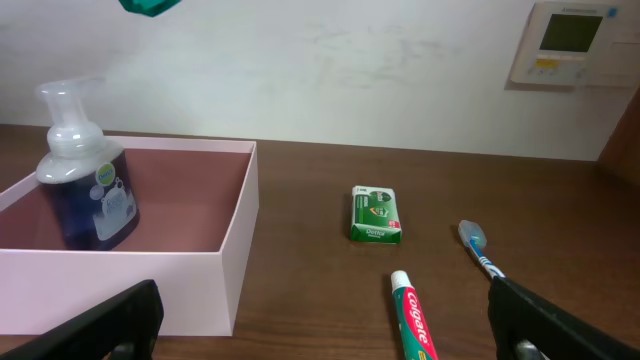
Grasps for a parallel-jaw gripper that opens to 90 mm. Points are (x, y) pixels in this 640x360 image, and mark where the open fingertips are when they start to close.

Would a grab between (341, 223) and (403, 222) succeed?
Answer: Yes

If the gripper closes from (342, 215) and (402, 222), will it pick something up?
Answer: Yes

